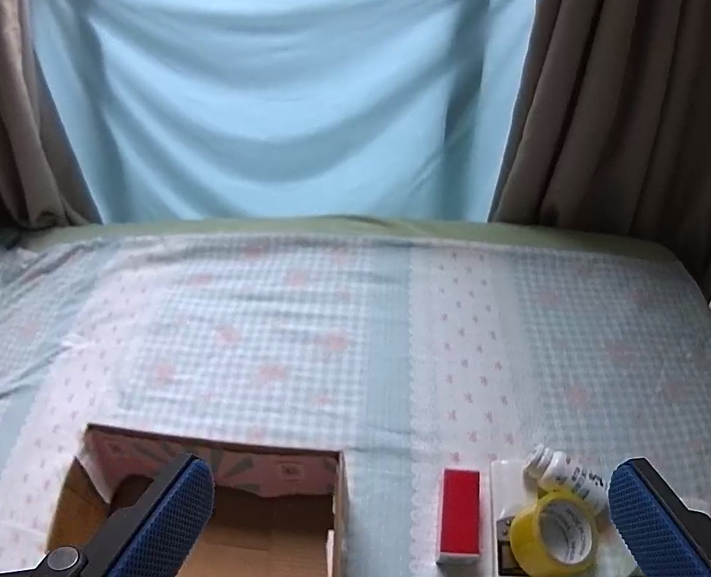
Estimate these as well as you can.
Which is the far one, the spot at pixel (340,114) or the spot at pixel (121,492)? the spot at pixel (340,114)
For this image, determine the depth of the light blue cloth located at (276,73). [m] 0.997 metres
Using depth, how far is the red rectangular block located at (460,519) from the spot at pixel (47,304) in m? 0.981 metres
Farther one, the spot at pixel (562,413) or the spot at pixel (617,557)? the spot at pixel (562,413)
Report the point-to-point distance between the open cardboard box located at (260,532) and the light blue cloth located at (276,73). [m] 0.925 metres
